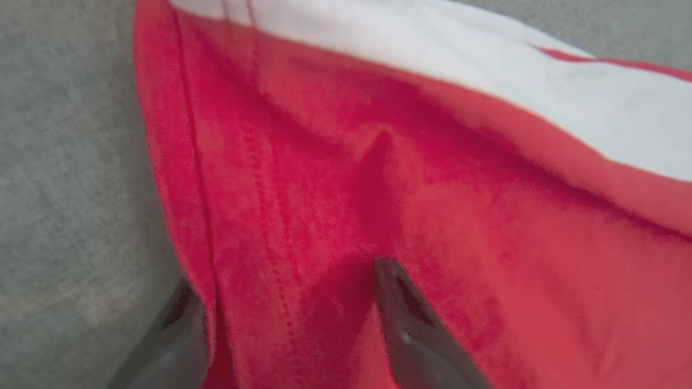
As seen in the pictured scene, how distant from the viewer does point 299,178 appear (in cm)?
10.2

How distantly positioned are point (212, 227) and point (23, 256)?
38 mm

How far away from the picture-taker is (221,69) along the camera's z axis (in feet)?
0.31

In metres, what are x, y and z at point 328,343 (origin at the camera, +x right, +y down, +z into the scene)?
(-0.005, 0.037, 0.102)

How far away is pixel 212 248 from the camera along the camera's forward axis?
9.2 cm

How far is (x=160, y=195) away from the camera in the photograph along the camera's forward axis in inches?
3.48

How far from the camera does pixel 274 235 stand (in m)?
0.10

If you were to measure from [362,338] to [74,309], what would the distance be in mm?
68

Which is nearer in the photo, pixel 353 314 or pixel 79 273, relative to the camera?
pixel 79 273

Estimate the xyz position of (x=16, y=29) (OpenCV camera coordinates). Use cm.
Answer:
(-6.7, -3.4, 7.8)

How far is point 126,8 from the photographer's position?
9.0 cm

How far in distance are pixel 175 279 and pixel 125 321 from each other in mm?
14

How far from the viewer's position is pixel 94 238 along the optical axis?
0.08m

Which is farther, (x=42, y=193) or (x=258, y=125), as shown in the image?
(x=258, y=125)

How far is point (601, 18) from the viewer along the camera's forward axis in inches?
8.09

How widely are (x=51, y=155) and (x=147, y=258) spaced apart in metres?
0.03

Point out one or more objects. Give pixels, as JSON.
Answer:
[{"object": "shorts", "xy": [482, 272]}]
